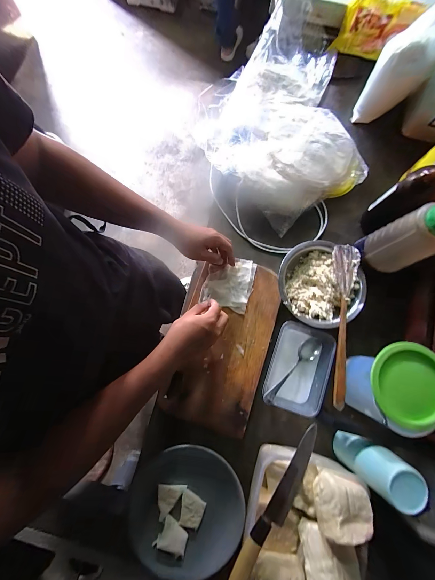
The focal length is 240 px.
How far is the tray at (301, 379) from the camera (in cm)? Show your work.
Opposite edges: (312, 329), (287, 411)
Actual size ~ 18.5 cm
Size in pixels = sqrt((312 - 287)**2 + (411 - 329)**2) = 86 px
Depth = focal length * actual size / size in pixels = 240 * 18.5 / 86 = 51.6 cm
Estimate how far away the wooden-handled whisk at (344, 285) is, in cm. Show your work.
Opposite edges: (343, 245), (343, 408)
Actual size ~ 34.1 cm
Size in pixels = 408 - 245 = 163 px
Depth = focal length * actual size / size in pixels = 240 * 34.1 / 163 = 50.2 cm
